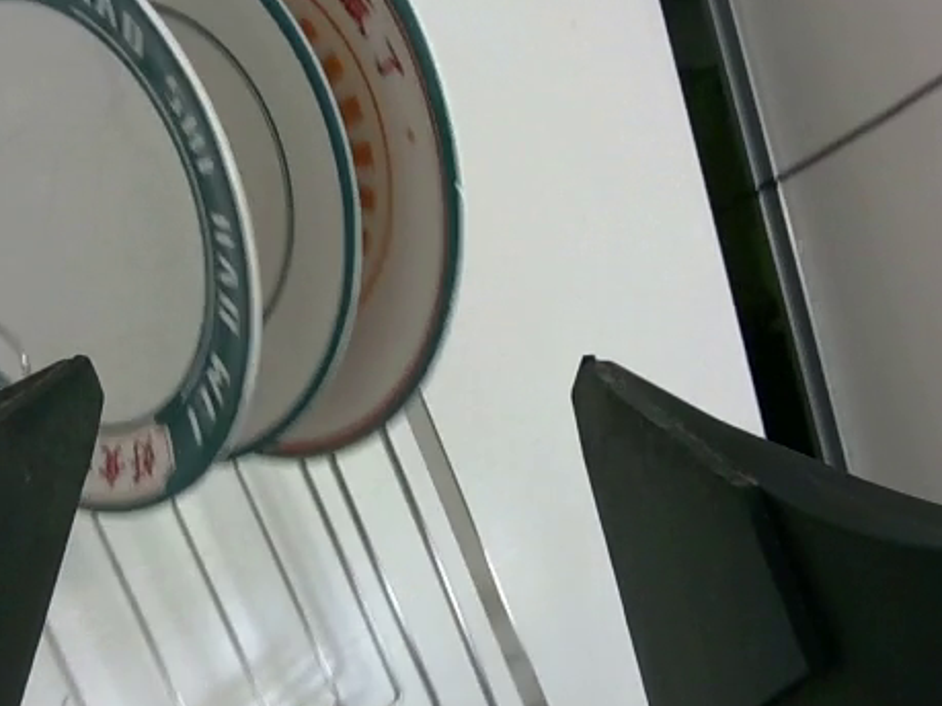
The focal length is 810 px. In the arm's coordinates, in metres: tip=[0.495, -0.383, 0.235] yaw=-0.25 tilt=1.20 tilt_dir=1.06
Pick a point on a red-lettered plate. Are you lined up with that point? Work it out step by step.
Red-lettered plate: at (372, 171)
Spot straight below the gripper: (154, 409)
Error right in the image ~ 0.033 m
Error up in the image ~ 0.058 m
Image right, in the arm's axes = (cos(yaw), sin(yaw)) = (cos(-0.25), sin(-0.25)) = (0.969, -0.247)
Image up, in the arm's axes = (-sin(yaw), cos(yaw)) = (0.247, 0.969)
Move = error right * image right + error up * image up = 0.033 * (0.969, -0.247) + 0.058 * (0.247, 0.969) = (0.046, 0.048) m
Goal = tip + move = (0.495, -0.383) + (0.046, 0.048) = (0.541, -0.335) m
Length of the move = sqrt(0.046**2 + 0.048**2) = 0.066 m
Lined up (within 0.02 m)? 0.066 >= 0.02, so no
